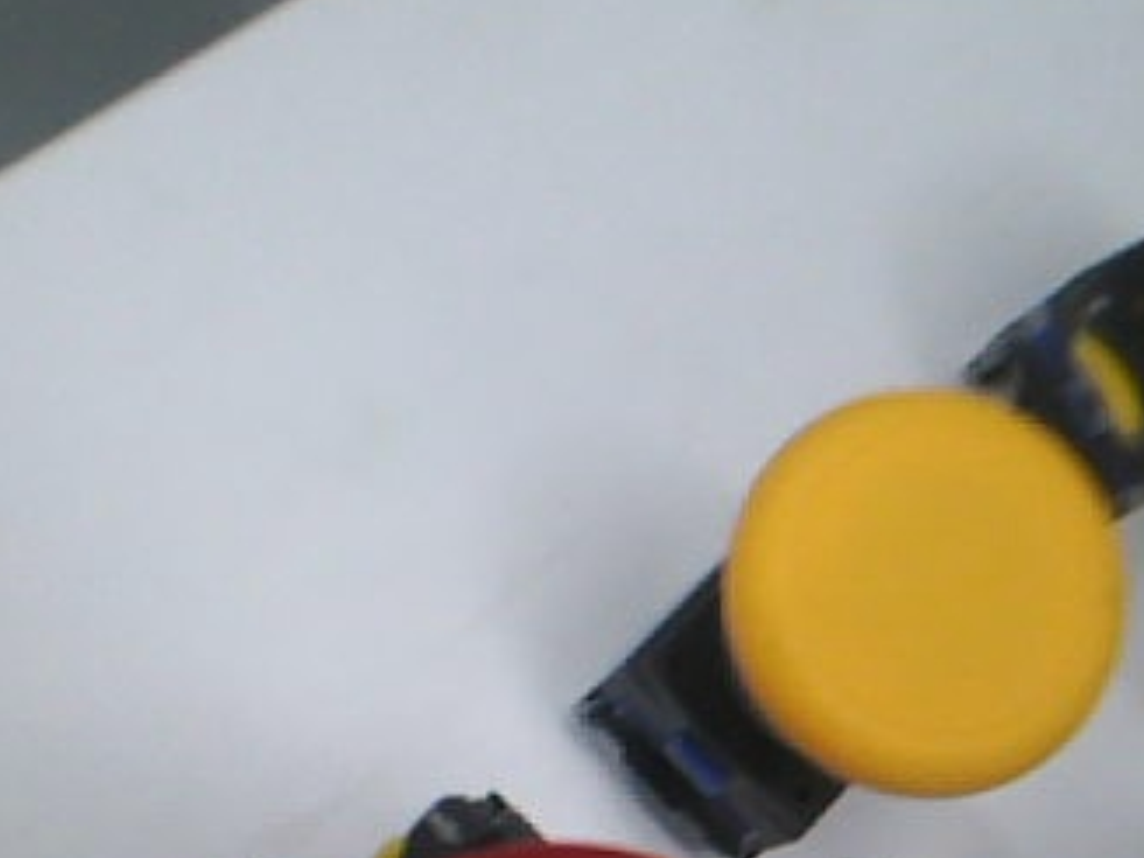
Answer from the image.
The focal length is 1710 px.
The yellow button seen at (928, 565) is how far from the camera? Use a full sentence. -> The z-distance from the camera to the yellow button seen at (928, 565) is 15.8 cm.
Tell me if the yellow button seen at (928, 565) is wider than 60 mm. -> No
